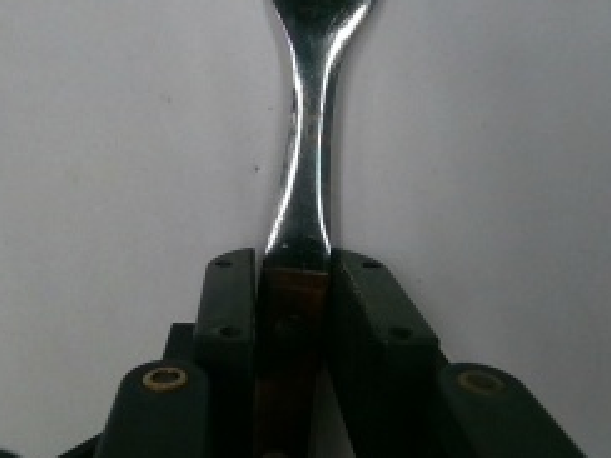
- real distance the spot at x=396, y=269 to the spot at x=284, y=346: 1.3 in.
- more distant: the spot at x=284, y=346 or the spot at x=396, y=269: The spot at x=396, y=269.
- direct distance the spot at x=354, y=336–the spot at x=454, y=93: 2.1 in.
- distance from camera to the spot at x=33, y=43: 4.0 in.
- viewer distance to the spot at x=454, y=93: 4.2 in.
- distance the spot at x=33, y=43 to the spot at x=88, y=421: 3.1 in.
